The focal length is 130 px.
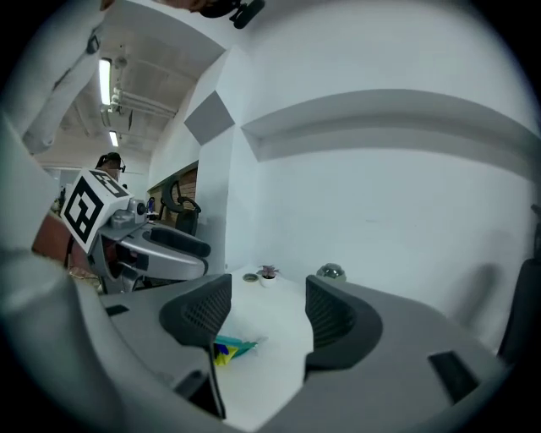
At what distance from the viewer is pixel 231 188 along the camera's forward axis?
1.954 feet

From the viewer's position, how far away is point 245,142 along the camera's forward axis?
2.093 feet

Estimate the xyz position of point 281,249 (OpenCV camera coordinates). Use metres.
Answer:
(0.058, 0.184, 0.625)

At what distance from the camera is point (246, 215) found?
0.683 metres

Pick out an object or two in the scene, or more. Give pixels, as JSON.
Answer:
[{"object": "pens", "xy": [229, 348]}]

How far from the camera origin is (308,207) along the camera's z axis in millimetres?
554

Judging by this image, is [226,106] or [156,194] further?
[156,194]

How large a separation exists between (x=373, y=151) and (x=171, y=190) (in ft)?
2.791

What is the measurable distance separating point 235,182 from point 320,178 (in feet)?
1.318

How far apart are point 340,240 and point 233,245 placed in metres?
0.497

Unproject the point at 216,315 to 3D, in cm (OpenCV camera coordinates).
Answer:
(-3.5, 6.6, 6.6)

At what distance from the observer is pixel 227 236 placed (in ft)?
1.956

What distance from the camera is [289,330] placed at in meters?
0.258

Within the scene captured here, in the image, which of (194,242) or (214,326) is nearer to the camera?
(214,326)

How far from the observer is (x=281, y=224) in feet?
2.073

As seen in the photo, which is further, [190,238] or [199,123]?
[199,123]

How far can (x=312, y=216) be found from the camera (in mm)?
543

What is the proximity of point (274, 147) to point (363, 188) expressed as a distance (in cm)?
48.9
